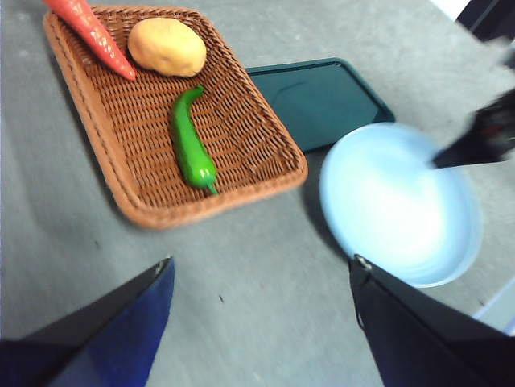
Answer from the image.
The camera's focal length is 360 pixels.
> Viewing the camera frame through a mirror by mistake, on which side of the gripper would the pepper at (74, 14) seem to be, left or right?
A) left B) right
B) right
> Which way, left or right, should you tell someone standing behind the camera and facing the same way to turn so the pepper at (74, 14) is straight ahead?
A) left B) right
A) left
